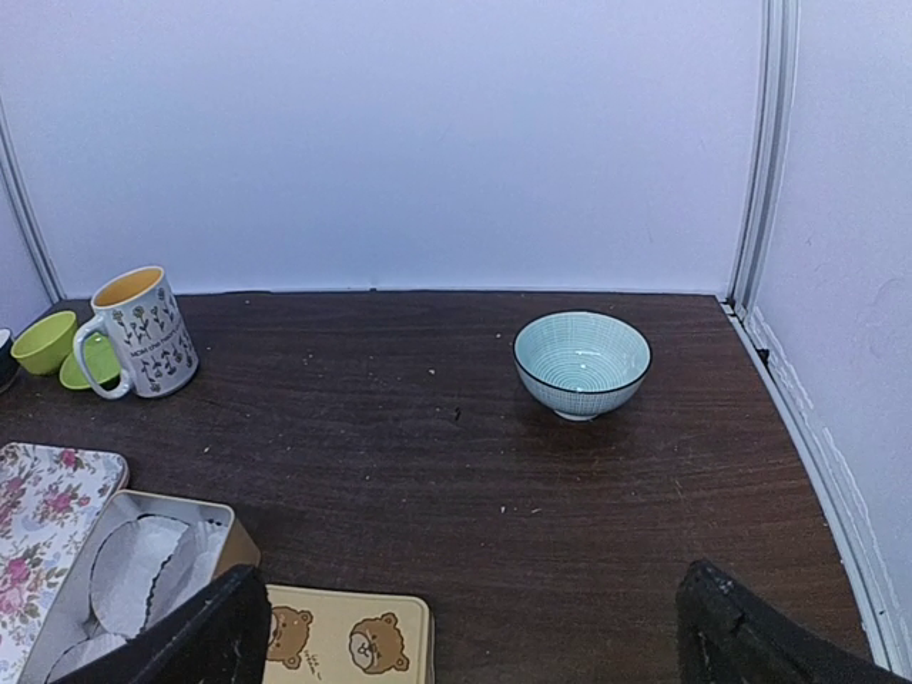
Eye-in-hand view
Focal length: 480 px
- Based on the hand-eye camera, up or down to aim at the lid located at (331, 637)?
(a) down
(b) up
- a
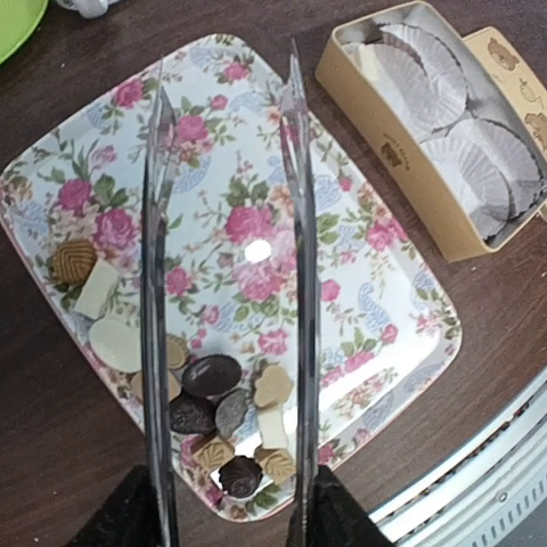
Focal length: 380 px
- Based on the hand-eye camera, up or down to aim at the lid located at (529, 84)?
(a) down
(b) up
- b
